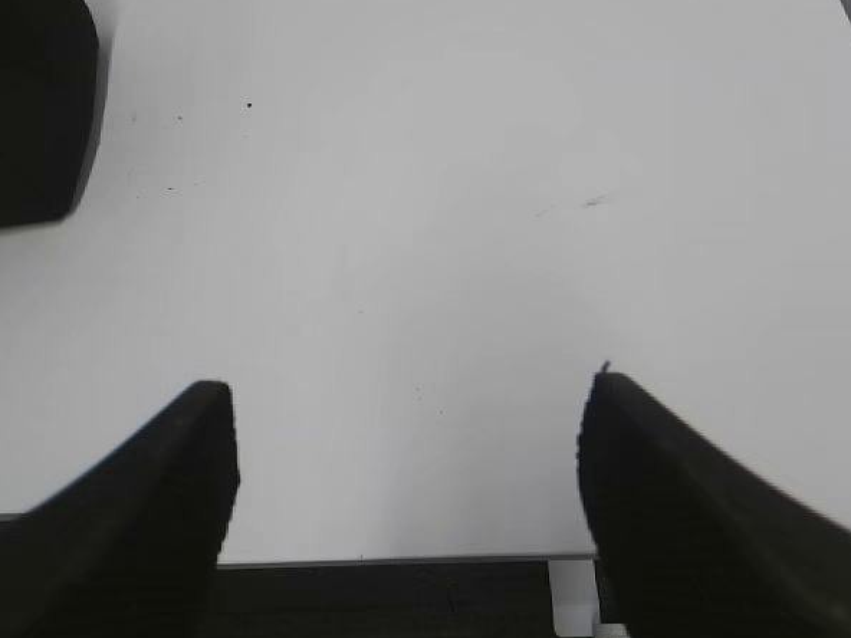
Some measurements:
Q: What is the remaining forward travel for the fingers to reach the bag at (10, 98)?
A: The bag at (10, 98) is 11.3 in ahead.
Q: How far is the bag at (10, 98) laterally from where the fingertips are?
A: 8.0 in to the left or so.
